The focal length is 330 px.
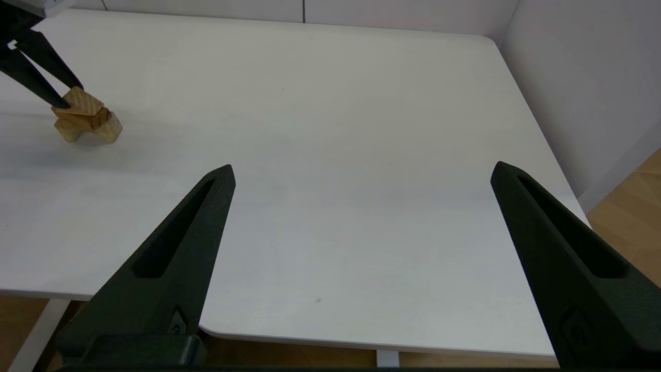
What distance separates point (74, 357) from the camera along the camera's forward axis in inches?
2.40

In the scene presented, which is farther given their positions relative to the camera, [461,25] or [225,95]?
[461,25]

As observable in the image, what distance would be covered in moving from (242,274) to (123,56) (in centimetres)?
50.1

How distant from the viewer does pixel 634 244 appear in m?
1.122

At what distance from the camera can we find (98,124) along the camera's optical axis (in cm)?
40.3

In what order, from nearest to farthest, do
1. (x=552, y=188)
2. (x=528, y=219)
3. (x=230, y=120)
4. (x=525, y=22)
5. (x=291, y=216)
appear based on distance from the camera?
(x=528, y=219)
(x=291, y=216)
(x=552, y=188)
(x=230, y=120)
(x=525, y=22)

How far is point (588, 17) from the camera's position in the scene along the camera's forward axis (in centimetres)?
43.8

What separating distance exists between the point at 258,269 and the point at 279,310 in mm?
46

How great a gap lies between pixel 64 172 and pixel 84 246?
12.6cm

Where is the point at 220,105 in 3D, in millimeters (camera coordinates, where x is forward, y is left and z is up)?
(495, 167, 127)

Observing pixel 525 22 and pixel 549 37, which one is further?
pixel 525 22

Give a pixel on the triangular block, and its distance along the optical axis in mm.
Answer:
(78,99), 384 mm

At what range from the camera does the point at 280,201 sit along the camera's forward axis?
1.237ft

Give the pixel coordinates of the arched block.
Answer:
(109, 132)

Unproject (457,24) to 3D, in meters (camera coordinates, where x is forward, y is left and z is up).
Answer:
(0.668, -0.253, 0.335)

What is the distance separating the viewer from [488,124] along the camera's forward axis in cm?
49.1

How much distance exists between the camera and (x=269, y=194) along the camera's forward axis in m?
0.383

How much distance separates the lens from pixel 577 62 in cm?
45.2

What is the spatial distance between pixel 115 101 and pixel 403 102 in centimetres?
43.4
